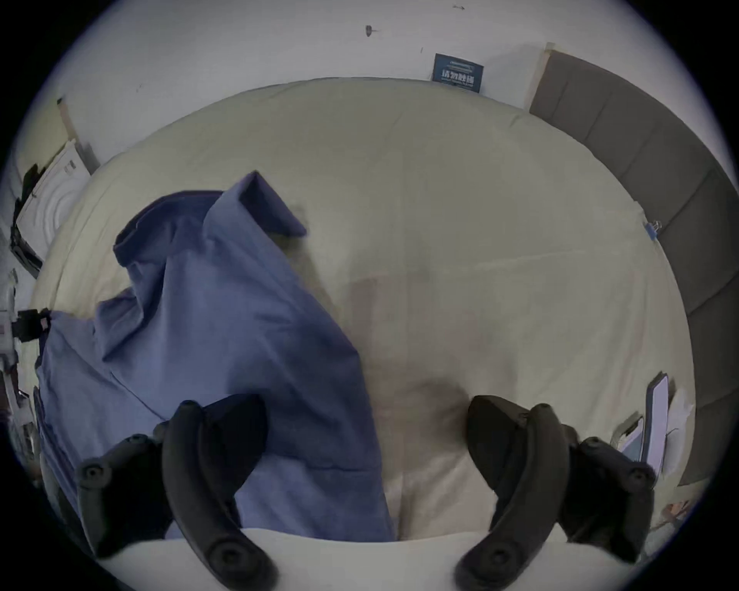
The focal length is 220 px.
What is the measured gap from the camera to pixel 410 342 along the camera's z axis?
0.103 m

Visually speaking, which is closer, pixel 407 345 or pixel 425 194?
pixel 407 345

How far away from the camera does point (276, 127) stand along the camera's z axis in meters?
0.214

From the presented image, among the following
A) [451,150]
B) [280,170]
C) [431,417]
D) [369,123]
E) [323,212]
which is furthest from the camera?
[369,123]

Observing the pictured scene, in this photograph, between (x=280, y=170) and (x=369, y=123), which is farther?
(x=369, y=123)

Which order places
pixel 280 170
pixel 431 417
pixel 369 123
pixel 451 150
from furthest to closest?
pixel 369 123, pixel 451 150, pixel 280 170, pixel 431 417

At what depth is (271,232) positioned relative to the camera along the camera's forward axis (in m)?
0.128

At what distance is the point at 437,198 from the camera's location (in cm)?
14.5

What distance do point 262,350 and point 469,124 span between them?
1.194 ft

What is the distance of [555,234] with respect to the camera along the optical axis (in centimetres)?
13.7

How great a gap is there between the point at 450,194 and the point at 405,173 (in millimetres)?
40

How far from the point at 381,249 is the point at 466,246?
54 millimetres

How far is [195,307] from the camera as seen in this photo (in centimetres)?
11.0

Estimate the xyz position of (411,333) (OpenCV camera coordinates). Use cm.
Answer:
(2.0, 1.8, 10.5)

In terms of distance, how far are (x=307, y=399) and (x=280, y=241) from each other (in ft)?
0.308

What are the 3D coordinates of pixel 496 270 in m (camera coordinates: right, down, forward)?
(0.079, -0.016, 0.120)

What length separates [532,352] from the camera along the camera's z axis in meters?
0.100

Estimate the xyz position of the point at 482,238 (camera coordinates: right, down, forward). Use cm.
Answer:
(7.5, -3.8, 13.0)

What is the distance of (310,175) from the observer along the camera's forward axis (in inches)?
6.15

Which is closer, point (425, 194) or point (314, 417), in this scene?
point (314, 417)

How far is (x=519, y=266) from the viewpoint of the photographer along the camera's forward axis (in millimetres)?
122

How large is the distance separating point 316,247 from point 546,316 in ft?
0.491

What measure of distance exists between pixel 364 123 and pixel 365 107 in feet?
0.265
